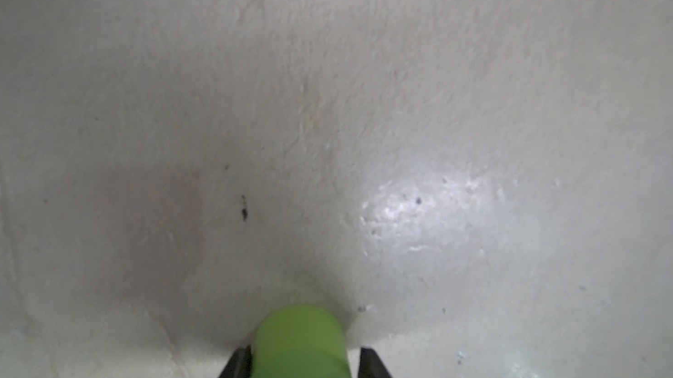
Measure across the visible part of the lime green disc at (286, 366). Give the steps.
True size: about 2.7 cm
Edges: (253, 366), (348, 366)
Size in pixels = 348 - 253 = 95 px
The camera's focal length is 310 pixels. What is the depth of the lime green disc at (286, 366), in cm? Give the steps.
Depth = focal length * true size / size in pixels = 310 * 2.7 / 95 = 8.8 cm
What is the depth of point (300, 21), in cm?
7.3
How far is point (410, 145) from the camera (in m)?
0.084
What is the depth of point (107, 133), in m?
0.079
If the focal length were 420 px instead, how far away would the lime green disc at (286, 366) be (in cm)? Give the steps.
Depth = focal length * true size / size in pixels = 420 * 2.7 / 95 = 11.9 cm
